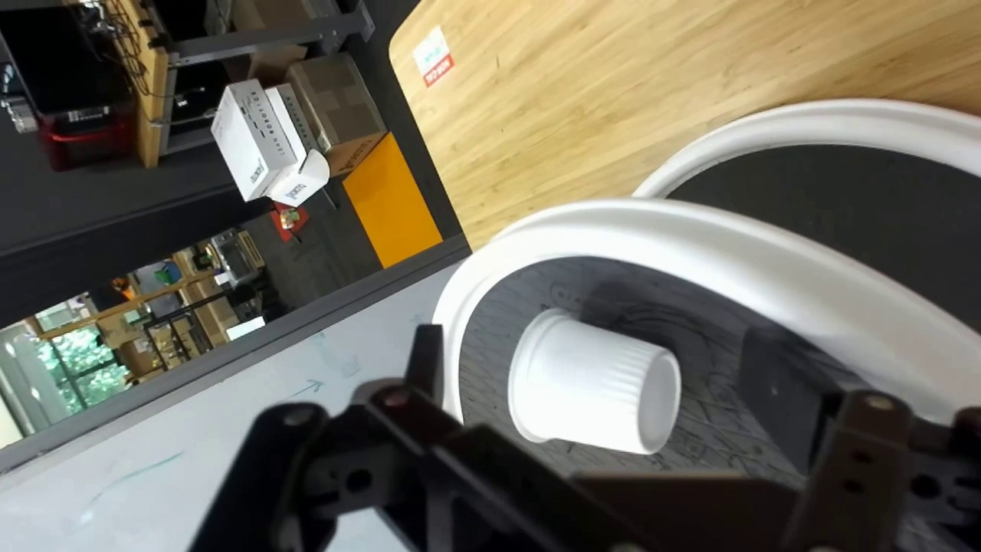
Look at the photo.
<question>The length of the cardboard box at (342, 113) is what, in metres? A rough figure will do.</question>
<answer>0.41</answer>
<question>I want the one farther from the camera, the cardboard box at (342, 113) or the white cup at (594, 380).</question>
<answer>cardboard box</answer>
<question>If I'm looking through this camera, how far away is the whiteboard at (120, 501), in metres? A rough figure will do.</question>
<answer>0.76</answer>
